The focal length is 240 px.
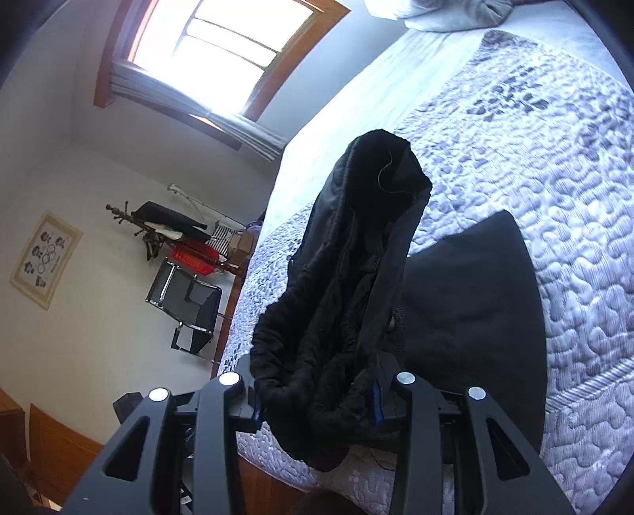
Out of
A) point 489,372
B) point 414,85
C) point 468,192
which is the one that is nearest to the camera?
point 489,372

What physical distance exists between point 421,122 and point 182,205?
9.308ft

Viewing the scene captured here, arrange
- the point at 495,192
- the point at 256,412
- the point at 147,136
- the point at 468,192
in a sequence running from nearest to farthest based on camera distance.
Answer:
the point at 256,412 < the point at 495,192 < the point at 468,192 < the point at 147,136

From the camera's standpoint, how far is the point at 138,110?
1.644 meters

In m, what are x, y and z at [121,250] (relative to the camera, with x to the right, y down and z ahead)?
(-2.071, -0.193, 1.948)

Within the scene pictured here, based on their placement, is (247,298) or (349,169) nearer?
(349,169)

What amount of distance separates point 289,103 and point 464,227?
2055mm

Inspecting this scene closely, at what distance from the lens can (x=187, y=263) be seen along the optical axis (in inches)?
86.39

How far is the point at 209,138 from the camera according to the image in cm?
207.4

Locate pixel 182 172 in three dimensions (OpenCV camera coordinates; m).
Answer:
(-1.565, -1.132, 2.360)

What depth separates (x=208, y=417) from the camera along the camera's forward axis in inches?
2.22

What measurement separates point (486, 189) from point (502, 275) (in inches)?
6.40

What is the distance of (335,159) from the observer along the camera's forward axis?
2.651ft

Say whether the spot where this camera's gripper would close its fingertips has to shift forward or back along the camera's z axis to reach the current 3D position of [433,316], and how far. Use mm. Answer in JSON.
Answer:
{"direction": "forward", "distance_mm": 69}

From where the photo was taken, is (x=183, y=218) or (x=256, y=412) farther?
(x=183, y=218)

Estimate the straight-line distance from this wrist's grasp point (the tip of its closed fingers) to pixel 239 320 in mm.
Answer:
790

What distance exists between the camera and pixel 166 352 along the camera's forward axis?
79.86 inches

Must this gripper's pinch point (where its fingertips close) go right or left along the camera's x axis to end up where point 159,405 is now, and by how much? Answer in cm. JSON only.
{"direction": "left", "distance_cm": 5.2}

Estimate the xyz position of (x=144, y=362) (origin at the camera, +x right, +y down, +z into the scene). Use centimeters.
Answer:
(-171.1, 92.7, 183.7)

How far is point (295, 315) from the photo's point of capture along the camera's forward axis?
100 mm

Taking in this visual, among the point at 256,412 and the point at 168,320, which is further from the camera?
the point at 168,320

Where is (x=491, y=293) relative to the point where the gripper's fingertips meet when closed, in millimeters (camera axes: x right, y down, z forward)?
(140, -17, 30)

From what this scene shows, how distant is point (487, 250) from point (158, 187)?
10.514 ft

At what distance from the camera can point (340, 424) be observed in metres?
0.073

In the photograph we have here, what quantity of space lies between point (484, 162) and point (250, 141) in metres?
2.113

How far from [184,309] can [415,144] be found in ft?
7.123

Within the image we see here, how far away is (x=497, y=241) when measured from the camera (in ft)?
0.571
